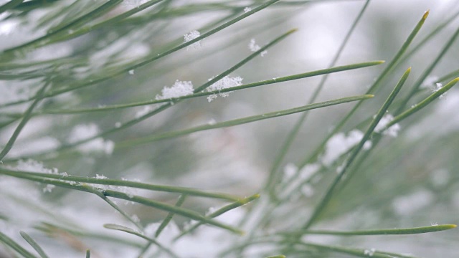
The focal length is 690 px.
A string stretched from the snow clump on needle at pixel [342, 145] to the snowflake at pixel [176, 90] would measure 4cm.
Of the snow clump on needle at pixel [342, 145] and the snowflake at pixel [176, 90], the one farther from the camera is the snow clump on needle.
